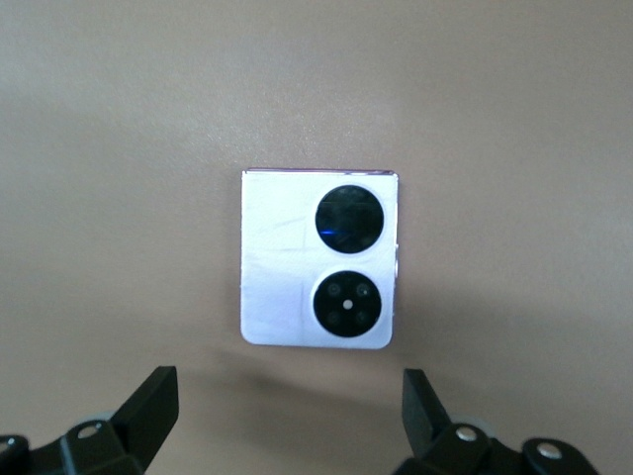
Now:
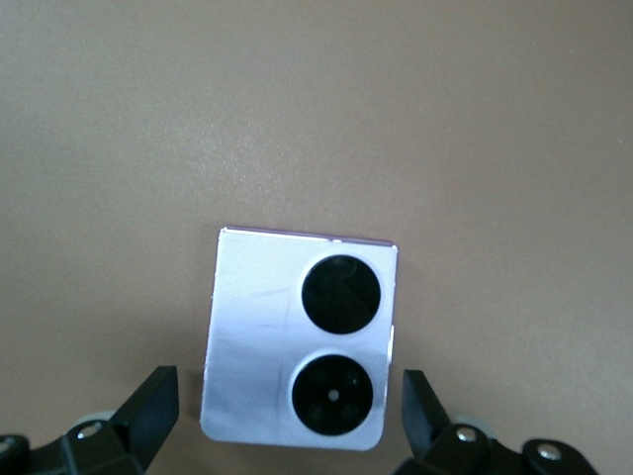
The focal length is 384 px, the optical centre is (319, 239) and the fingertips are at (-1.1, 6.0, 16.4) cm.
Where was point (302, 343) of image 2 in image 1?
[318, 262]
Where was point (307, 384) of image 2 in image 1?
[325, 296]
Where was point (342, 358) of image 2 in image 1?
[353, 273]
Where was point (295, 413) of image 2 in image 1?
[316, 320]
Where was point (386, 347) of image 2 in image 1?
[391, 263]
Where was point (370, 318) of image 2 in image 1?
[375, 238]
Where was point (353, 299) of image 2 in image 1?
[360, 223]
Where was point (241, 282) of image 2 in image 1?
[264, 215]
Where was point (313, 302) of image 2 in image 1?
[325, 227]
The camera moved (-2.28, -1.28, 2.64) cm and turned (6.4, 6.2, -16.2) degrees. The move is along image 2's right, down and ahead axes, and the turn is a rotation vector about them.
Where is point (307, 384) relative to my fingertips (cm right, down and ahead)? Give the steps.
Match in image 1: (325, 296)
Lens distortion: small
With the camera's turn undone = (325, 296) rotated by (-6.4, -6.2, 16.2) degrees = (261, 334)
Disparity in y = 334 - 384 = -50 px
Pixels from centre = 334 - 239 = 95 px
Depth = (focal length * move down - pixels from centre * move ahead) / disparity = (384 * (-1.28) - 95 * 2.64) / (-50) = (-491.52 - 250.8) / (-50) = -742.32 / (-50) = 14.8 cm
Right of the camera = (x - centre x) * depth / focal length = (307 - 319) * 14.8 / 384 = -0.5 cm
Down from the camera = (y - centre y) * depth / focal length = (384 - 239) * 14.8 / 384 = 5.6 cm
Offset = (right, down, depth) - fingertips = (-0.5, 5.6, 14.8) - (-1.1, 6.0, 16.4) = (0.6, -0.4, -1.6) cm
Between the fingers? yes
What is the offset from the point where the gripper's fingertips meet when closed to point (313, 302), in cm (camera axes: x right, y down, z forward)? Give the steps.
Match in image 1: (325, 227)
Lens distortion: small
With the camera's turn undone = (325, 227) rotated by (-6.4, -6.2, 16.2) degrees = (281, 266)
Disparity in y = 266 - 302 = -36 px
Pixels from centre = 266 - 239 = 27 px
Depth = (focal length * move down - pixels from centre * move ahead) / disparity = (384 * (-1.28) - 27 * 2.64) / (-36) = (-491.52 - 71.28) / (-36) = -562.8 / (-36) = 15.6 cm
Right of the camera = (x - centre x) * depth / focal length = (313 - 319) * 15.6 / 384 = -0.2 cm
Down from the camera = (y - centre y) * depth / focal length = (302 - 239) * 15.6 / 384 = 2.6 cm
Offset = (right, down, depth) - fingertips = (-0.2, 2.6, 15.6) - (-1.1, 6.0, 16.4) = (0.9, -3.4, -0.8) cm
Between the fingers? no
